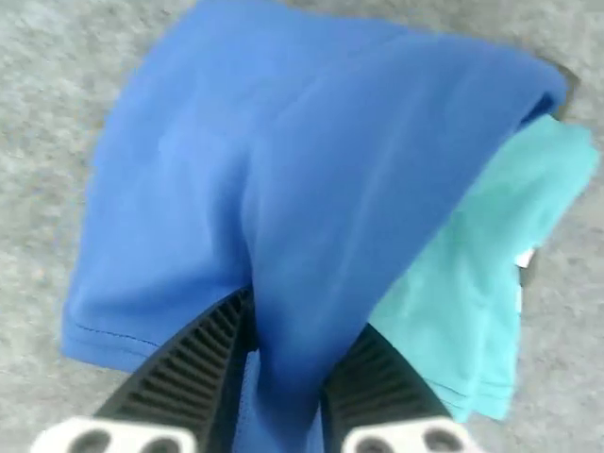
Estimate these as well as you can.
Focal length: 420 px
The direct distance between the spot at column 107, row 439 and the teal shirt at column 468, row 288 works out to 0.159 metres.
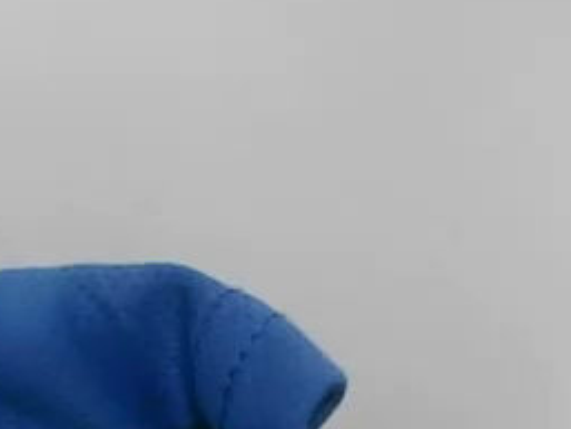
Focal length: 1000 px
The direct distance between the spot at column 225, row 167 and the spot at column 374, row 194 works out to 0.091 metres.
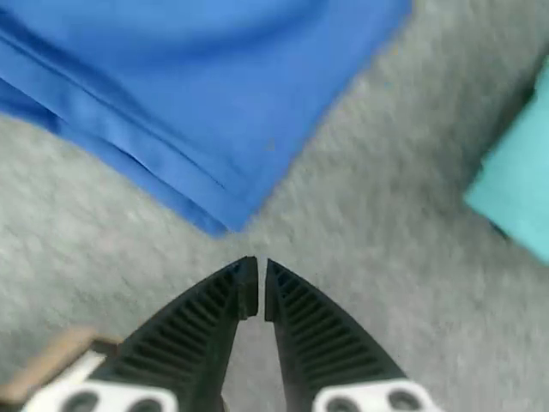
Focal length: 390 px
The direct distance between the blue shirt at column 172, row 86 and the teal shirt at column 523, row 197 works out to 0.164 metres.
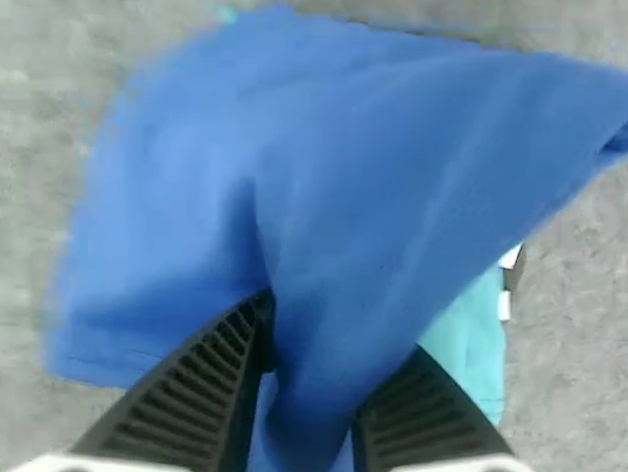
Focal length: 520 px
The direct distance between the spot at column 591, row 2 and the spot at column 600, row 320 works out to 0.168 metres.
